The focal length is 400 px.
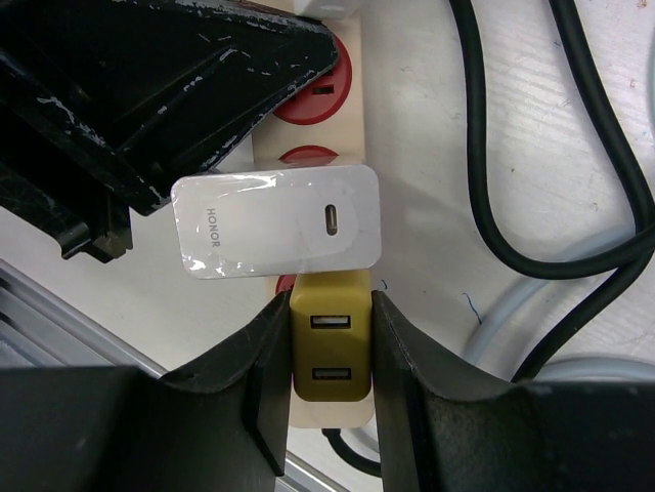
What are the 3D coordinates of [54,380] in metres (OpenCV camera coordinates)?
(-0.024, 0.011, 0.034)

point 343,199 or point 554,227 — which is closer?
point 343,199

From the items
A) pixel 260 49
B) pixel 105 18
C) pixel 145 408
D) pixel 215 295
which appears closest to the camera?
pixel 145 408

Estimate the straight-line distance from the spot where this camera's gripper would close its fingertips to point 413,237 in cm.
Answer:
5.8

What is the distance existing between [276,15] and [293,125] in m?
0.04

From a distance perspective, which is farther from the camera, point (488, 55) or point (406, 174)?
point (406, 174)

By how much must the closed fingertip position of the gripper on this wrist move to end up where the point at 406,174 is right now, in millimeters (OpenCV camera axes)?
(33, -53, 31)

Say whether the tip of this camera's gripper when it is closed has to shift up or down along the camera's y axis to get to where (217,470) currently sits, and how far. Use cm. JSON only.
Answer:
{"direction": "down", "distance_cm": 1.7}

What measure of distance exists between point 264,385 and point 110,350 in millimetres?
235

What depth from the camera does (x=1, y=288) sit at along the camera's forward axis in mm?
302

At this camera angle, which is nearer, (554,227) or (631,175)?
(631,175)

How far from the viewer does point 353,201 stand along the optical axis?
11.0 cm

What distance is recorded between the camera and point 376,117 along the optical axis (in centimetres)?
17.8

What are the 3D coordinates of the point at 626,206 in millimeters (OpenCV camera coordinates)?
(113, -18, 154)

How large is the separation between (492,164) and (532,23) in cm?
5.3

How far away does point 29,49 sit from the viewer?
3.74 inches

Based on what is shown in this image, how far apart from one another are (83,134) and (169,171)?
0.094ft

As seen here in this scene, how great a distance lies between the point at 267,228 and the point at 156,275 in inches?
6.47

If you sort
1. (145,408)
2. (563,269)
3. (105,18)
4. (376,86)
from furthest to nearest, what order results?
(376,86), (563,269), (105,18), (145,408)

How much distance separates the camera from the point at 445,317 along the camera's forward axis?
190 millimetres

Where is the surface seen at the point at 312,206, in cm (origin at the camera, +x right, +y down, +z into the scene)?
(-0.6, -1.2, 11.0)

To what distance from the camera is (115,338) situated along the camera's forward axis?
274 millimetres

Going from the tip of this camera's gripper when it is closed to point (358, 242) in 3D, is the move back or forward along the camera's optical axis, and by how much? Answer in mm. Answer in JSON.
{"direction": "back", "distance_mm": 37}

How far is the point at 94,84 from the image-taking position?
0.354ft

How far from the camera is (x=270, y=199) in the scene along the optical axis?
0.11 meters

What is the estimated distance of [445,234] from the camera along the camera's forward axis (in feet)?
0.59

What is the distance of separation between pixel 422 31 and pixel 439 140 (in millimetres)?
45
